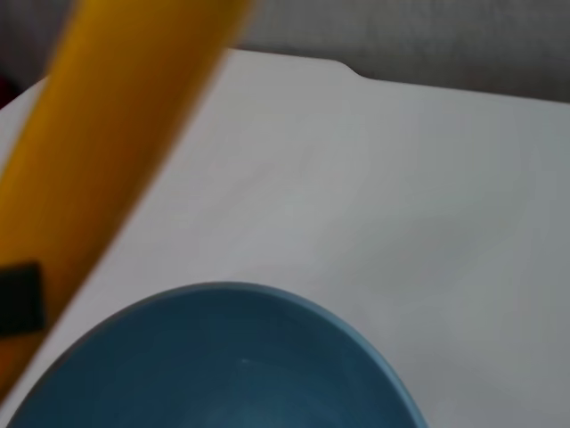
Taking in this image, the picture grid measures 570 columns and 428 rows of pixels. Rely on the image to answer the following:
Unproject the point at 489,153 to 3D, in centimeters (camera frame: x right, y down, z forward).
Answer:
(16.0, -5.0, 43.7)

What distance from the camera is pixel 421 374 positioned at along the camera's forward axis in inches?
12.40

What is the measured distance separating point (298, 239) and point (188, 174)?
0.150 metres

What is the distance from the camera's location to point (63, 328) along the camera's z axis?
406 mm

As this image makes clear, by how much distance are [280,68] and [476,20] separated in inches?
8.64

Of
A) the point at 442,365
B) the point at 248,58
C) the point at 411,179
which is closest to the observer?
the point at 442,365

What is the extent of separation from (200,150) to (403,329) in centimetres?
28.6

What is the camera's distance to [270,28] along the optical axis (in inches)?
23.62

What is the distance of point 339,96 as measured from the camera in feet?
1.796

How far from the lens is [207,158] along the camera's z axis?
0.521m

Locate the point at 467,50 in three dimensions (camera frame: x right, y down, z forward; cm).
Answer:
(16.5, -15.4, 50.9)

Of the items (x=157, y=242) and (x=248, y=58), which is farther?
(x=248, y=58)

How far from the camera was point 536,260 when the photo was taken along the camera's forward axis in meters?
0.355

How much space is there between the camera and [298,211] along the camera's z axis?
17.27 inches

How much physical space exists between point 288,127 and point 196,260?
17.5 cm

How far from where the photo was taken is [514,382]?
300 millimetres

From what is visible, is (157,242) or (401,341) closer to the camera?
(401,341)

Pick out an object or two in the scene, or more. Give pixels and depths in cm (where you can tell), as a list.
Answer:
- bowl (232,358)
- banana (117,152)
- table (401,197): 42.4 cm
